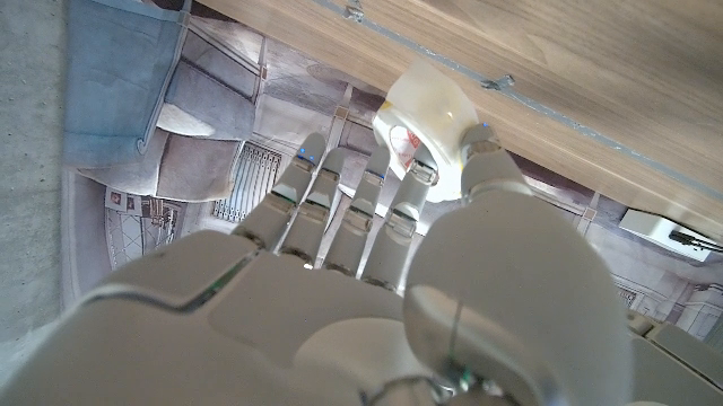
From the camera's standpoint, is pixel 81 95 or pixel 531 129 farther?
pixel 81 95

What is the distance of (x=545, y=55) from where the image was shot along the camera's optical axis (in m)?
0.195

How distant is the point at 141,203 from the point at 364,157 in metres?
0.558

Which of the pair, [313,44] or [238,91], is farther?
[238,91]

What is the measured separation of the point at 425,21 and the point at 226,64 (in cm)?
47.6

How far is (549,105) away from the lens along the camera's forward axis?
0.270 meters

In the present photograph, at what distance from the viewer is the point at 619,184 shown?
0.440 meters

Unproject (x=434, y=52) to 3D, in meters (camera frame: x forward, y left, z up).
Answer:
(0.268, -0.073, 0.158)

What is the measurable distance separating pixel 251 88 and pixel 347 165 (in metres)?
0.261

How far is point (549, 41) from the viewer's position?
177mm

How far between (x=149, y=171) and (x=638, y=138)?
0.848 meters

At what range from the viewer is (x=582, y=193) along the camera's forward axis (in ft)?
1.894

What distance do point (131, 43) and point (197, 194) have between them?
315 mm

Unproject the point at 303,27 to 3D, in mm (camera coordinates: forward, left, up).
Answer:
(371, 93, 252)

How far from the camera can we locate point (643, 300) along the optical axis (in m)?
0.618

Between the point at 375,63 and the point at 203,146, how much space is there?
0.446m

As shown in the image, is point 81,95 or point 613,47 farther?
point 81,95

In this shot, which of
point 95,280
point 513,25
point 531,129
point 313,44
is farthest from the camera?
point 95,280

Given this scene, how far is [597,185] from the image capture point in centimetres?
51.6

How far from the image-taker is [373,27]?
0.275 m

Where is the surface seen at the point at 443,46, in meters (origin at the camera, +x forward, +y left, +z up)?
(0.248, -0.076, 0.151)

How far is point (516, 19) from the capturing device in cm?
17.1

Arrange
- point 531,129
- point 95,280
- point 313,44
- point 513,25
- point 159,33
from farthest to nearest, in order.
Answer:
point 95,280, point 159,33, point 313,44, point 531,129, point 513,25
